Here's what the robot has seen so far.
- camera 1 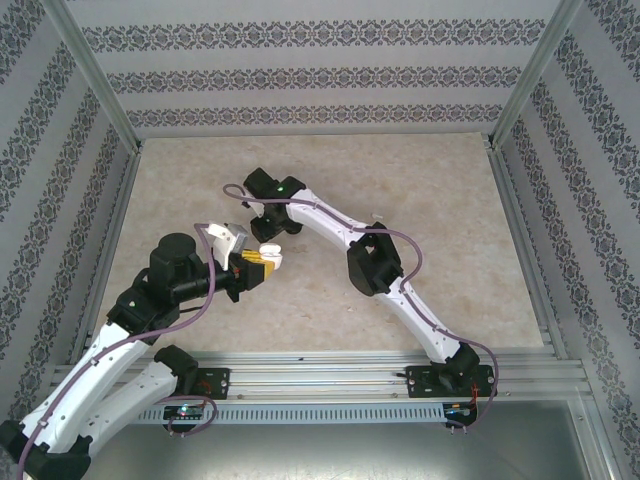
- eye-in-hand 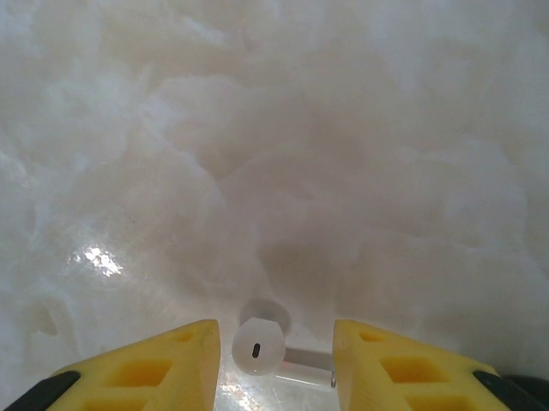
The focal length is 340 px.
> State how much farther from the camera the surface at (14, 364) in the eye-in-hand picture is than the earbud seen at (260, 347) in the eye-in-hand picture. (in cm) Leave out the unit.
2.1
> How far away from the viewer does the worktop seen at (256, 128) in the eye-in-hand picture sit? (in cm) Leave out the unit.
9.9
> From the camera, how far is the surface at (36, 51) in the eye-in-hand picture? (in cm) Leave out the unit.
10.4
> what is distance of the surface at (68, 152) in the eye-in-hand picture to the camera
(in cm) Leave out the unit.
10.6
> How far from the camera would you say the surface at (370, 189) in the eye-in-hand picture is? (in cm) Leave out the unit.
9.7
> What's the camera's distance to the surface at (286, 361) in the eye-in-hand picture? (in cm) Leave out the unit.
10.6
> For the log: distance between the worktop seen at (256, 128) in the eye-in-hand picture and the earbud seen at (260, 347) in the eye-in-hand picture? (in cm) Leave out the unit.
6.3
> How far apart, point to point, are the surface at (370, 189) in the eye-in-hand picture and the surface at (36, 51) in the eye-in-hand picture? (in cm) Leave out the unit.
11.1
